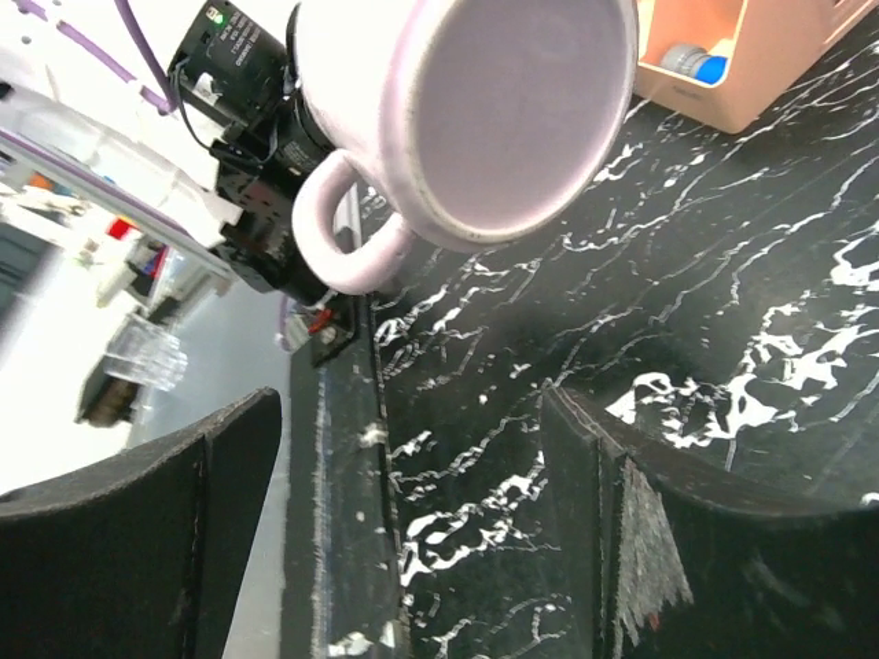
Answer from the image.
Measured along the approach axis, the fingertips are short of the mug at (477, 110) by 7 centimeters.
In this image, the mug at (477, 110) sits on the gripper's right.
